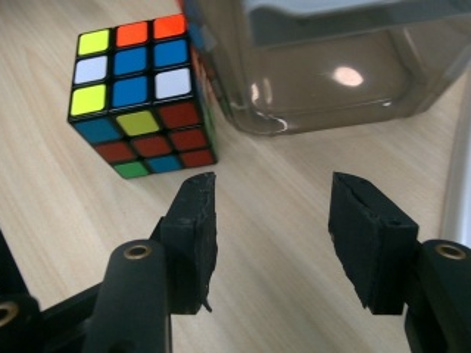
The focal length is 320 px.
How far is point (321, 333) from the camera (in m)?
0.138
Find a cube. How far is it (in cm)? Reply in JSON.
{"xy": [139, 94], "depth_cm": 13.4}
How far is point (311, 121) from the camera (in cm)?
17.1
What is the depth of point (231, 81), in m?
0.141
